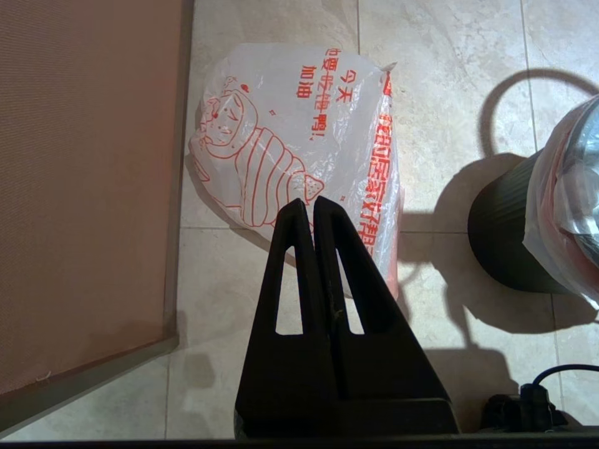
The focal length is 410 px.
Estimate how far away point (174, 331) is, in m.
0.633
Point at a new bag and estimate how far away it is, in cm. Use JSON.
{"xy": [298, 136], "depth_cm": 54.8}
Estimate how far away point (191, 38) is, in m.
0.738
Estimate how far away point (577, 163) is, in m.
0.400
